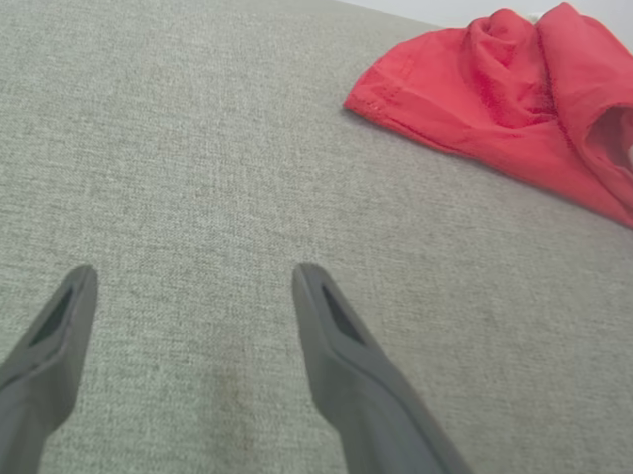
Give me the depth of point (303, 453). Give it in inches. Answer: roughly 5.4in
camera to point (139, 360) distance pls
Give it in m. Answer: roughly 0.132m
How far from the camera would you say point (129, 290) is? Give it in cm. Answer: roughly 14.4cm
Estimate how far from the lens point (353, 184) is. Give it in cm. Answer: roughly 21.5cm
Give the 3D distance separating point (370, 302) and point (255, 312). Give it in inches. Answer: roughly 1.7in
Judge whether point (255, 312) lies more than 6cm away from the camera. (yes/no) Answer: yes
